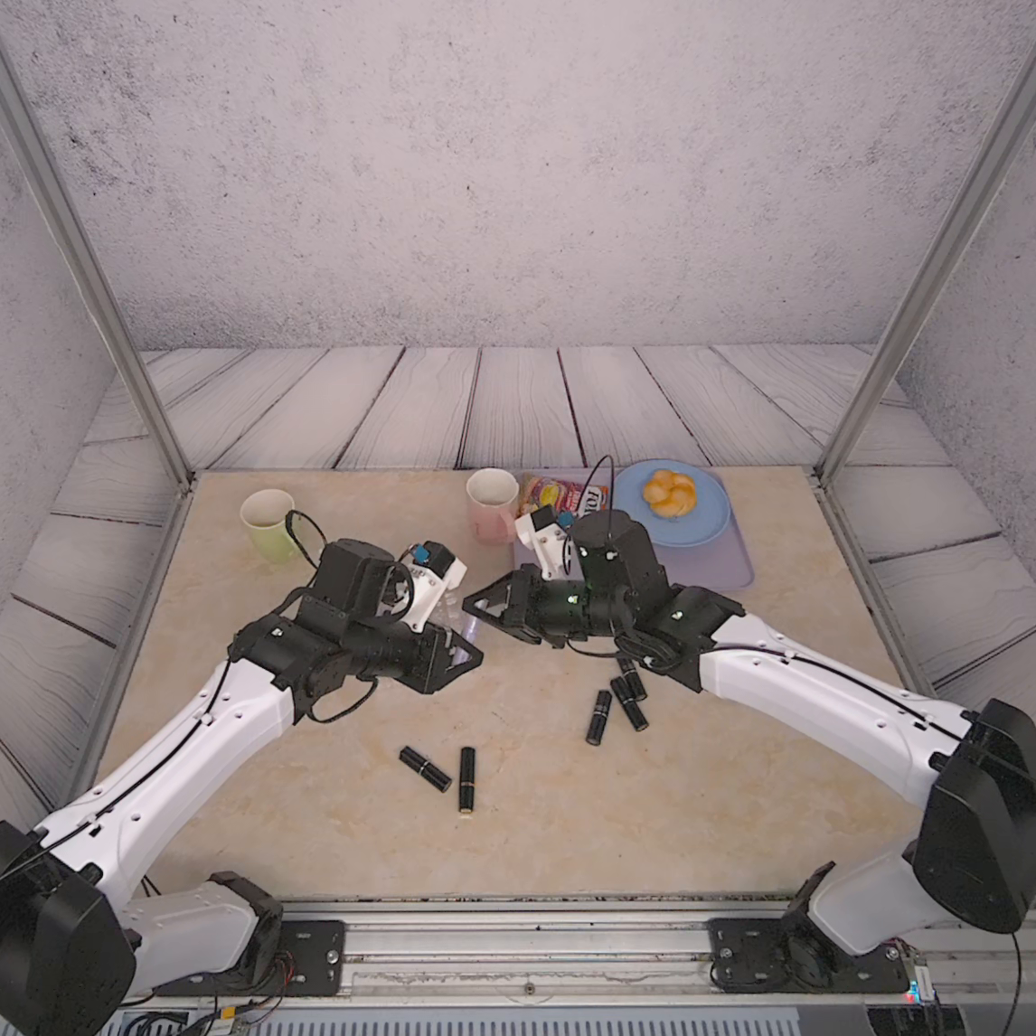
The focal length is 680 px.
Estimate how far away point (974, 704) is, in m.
0.926
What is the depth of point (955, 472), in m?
0.955
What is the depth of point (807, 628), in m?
1.025
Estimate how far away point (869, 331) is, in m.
1.055
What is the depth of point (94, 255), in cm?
95.2
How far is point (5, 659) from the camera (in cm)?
80.0
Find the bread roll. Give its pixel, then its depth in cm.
(670, 494), 115.0 cm
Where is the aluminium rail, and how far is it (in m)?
(444, 952), 0.761 m
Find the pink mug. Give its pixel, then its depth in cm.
(490, 493), 107.2 cm
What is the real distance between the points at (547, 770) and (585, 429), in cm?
58.5
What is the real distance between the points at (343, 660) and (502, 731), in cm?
39.7
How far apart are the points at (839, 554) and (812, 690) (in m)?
0.711
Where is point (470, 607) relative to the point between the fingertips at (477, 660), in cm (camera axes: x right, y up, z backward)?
-0.8, 6.1, 1.8
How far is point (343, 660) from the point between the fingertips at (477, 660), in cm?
20.6
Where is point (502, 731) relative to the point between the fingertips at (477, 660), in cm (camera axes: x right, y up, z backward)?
3.5, -12.9, -16.3
